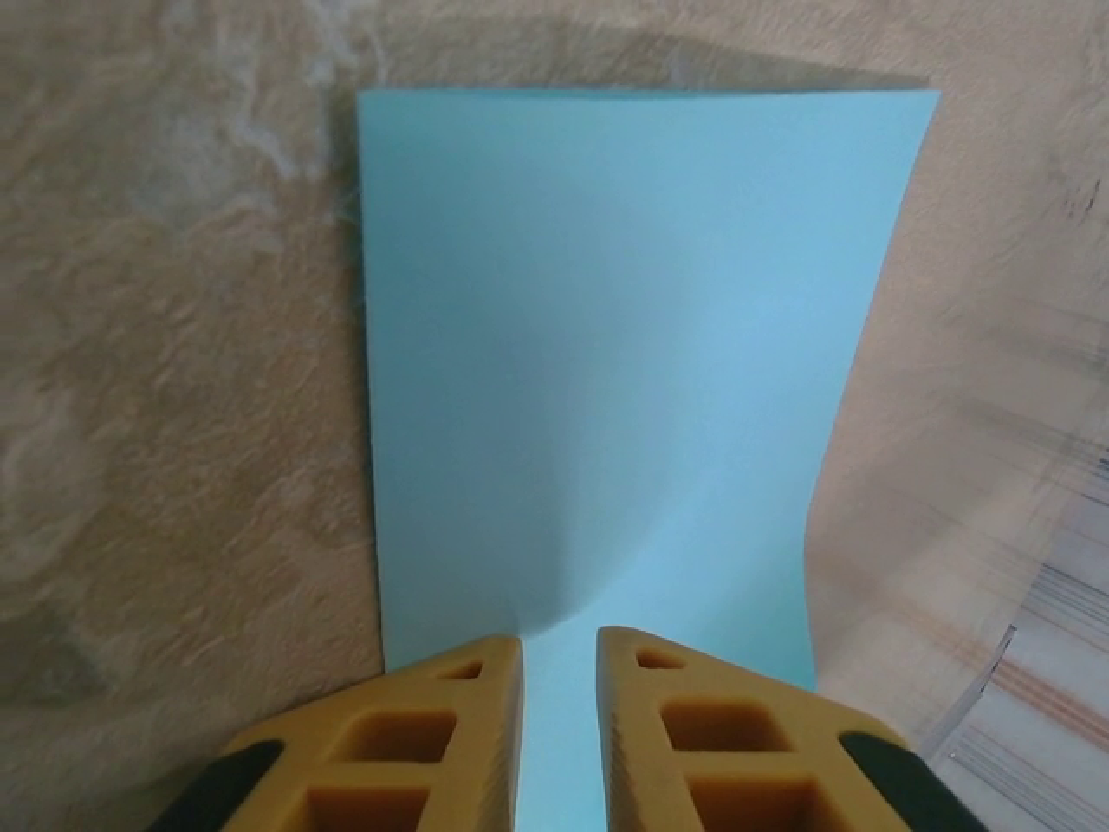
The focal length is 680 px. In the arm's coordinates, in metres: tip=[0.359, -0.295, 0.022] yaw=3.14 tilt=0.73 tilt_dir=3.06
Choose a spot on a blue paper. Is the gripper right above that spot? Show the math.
Blue paper: at (621, 285)
Going straight down, the gripper lands at: (538, 645)
Gap right in the image ~ 0.011 m
Gap up in the image ~ 0.051 m
Image right, in the arm's axes = (cos(yaw), sin(yaw)) = (cos(3.14), sin(3.14)) = (-1.000, 0.002)
Image up, in the arm's axes = (-sin(yaw), cos(yaw)) = (-0.002, -1.000)
Move = gap right * image right + gap up * image up = 0.011 * (-1.000, 0.002) + 0.051 * (-0.002, -1.000) = (-0.011, -0.051) m
New position = tip + move = (0.359, -0.295) + (-0.011, -0.051) = (0.348, -0.346) m
Length of the move = sqrt((-0.011)**2 + (-0.051)**2) = 0.052 m
Lined up (within 0.02 m)? 0.052 >= 0.02, so no
